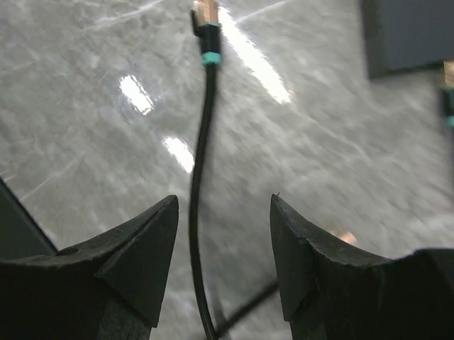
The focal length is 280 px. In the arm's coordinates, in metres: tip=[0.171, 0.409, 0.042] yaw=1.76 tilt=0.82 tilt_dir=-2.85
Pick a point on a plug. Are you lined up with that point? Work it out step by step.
Plug: at (206, 15)
Going straight down, the gripper lands at: (229, 194)
Gap right in the image ~ -0.012 m
Gap up in the image ~ 0.106 m
Image right, in the arm's axes = (cos(yaw), sin(yaw)) = (cos(1.76), sin(1.76)) = (-0.188, 0.982)
Image up, in the arm's axes = (-sin(yaw), cos(yaw)) = (-0.982, -0.188)
Move = gap right * image right + gap up * image up = -0.012 * (-0.188, 0.982) + 0.106 * (-0.982, -0.188) = (-0.102, -0.032) m
Goal = tip + move = (0.171, 0.409) + (-0.102, -0.032) = (0.069, 0.377) m
Distance to move = sqrt((-0.102)**2 + (-0.032)**2) = 0.107 m
Lined up (within 0.02 m)? 0.107 >= 0.02, so no
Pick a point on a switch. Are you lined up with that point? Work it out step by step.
Switch: at (411, 35)
Going straight down, the gripper lands at: (229, 194)
Gap right in the image ~ 0.094 m
Gap up in the image ~ 0.085 m
Image right, in the arm's axes = (cos(yaw), sin(yaw)) = (cos(1.76), sin(1.76)) = (-0.188, 0.982)
Image up, in the arm's axes = (-sin(yaw), cos(yaw)) = (-0.982, -0.188)
Move = gap right * image right + gap up * image up = 0.094 * (-0.188, 0.982) + 0.085 * (-0.982, -0.188) = (-0.101, 0.076) m
Goal = tip + move = (0.171, 0.409) + (-0.101, 0.076) = (0.070, 0.485) m
Distance to move = sqrt((-0.101)**2 + 0.076**2) = 0.126 m
Lined up (within 0.02 m)? 0.126 >= 0.02, so no
